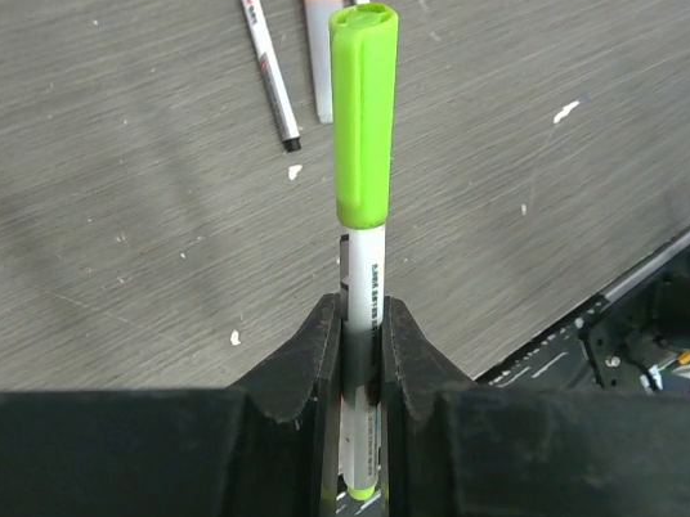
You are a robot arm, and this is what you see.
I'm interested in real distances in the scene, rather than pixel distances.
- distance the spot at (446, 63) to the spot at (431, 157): 6.8 cm
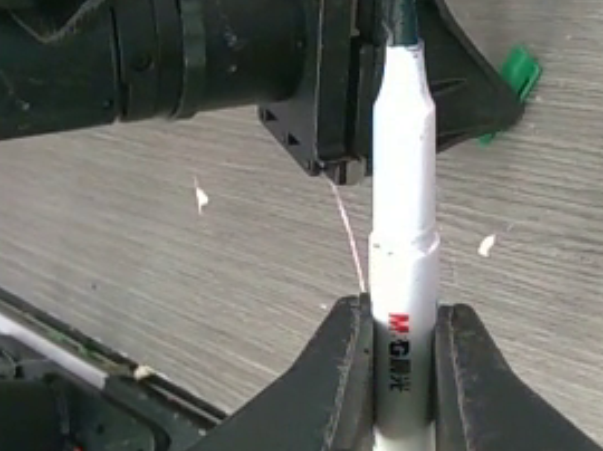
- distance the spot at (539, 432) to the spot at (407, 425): 5.1 cm
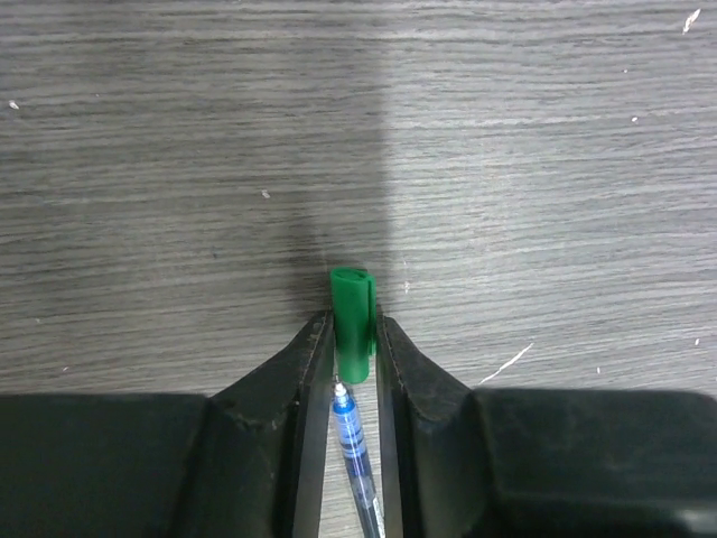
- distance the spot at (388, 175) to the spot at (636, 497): 11.0 cm
